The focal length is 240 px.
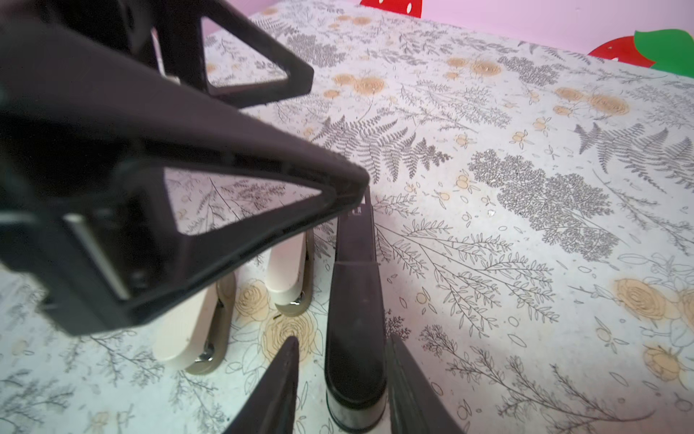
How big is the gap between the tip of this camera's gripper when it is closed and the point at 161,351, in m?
0.111

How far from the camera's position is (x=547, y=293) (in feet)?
0.585

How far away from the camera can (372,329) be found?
0.108 meters

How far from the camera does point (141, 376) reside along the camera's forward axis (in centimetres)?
16.6

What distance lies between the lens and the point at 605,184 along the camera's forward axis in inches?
8.99

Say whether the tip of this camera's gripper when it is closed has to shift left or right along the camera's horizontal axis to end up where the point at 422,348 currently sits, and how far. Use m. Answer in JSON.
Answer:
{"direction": "right", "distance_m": 0.054}

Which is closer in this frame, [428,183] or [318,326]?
[318,326]

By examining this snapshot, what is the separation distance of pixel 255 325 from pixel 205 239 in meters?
0.128

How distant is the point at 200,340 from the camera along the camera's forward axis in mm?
148

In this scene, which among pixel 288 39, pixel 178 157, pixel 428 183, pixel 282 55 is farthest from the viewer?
pixel 288 39

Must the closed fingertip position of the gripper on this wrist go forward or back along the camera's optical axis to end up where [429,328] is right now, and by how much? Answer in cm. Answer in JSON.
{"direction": "forward", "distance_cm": 7.6}

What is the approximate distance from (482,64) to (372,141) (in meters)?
0.230

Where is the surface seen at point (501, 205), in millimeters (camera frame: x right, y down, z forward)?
(145, -5, 223)

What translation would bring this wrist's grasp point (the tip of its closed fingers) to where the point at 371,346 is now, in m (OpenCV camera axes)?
(0.013, 0.003, 0.008)

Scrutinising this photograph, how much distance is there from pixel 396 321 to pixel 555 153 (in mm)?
240

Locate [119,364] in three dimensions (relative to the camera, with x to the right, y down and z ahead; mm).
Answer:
(-157, 101, 171)

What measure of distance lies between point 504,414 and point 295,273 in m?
0.147

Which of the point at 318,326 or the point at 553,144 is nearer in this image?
the point at 318,326

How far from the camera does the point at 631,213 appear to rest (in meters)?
0.210

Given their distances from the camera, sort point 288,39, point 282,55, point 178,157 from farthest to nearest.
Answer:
point 288,39 → point 282,55 → point 178,157

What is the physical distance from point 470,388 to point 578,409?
6.0cm

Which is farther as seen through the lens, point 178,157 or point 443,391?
point 443,391

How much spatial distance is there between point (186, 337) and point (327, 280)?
9.7cm

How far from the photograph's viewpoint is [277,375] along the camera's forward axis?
0.073 meters

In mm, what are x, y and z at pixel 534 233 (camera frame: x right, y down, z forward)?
(162, 18, 206)

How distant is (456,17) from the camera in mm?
457

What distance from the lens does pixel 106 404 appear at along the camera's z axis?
15.8 cm
